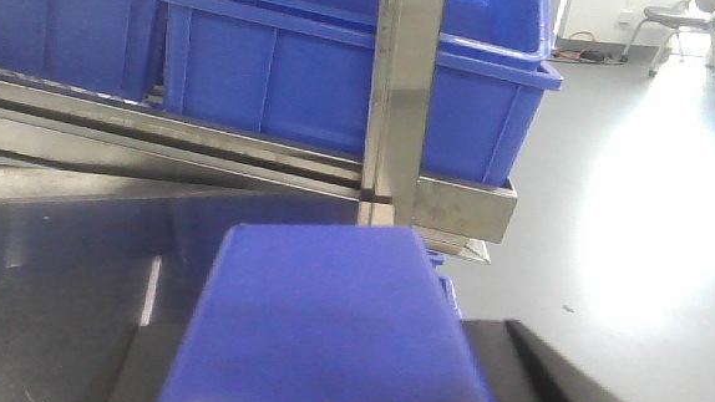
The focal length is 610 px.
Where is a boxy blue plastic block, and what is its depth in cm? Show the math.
Location: (325, 391)
Endpoints: (171, 370), (478, 370)
Span in the image = 478 - 171 = 307 px
Physical span: about 3.8 cm
Distance = focal length * physical span / span in the image = 610 * 3.8 / 307 = 7.6 cm
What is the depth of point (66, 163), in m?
0.738
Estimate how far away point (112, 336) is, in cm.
46.3
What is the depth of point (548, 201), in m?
2.537
